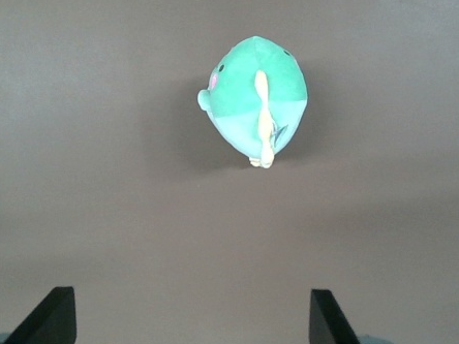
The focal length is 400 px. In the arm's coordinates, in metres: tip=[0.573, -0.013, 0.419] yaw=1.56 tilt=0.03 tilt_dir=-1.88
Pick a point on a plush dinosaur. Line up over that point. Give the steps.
Plush dinosaur: at (253, 99)
Where the gripper would land: (219, 163)
Gap right in the image: about 0.039 m
Gap up in the image: about 0.086 m
Image right, in the arm's axes = (cos(yaw), sin(yaw)) = (cos(1.56), sin(1.56)) = (0.011, 1.000)
Image up, in the arm's axes = (-sin(yaw), cos(yaw)) = (-1.000, 0.011)
Move = gap right * image right + gap up * image up = 0.039 * (0.011, 1.000) + 0.086 * (-1.000, 0.011) = (-0.086, 0.040) m
Target = tip + move = (0.573, -0.013) + (-0.086, 0.040) = (0.487, 0.027) m
Length of the move = sqrt((-0.086)^2 + 0.040^2) = 0.095 m
Lined up already (within 0.02 m)? 0.095 >= 0.02, so no
